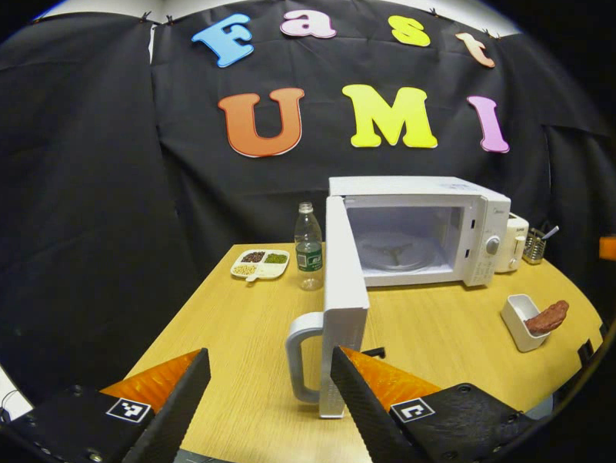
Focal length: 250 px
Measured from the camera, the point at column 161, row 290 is 730 millimetres away.
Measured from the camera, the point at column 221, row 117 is 741 millimetres away.
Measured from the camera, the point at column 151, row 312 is 687 millimetres away.
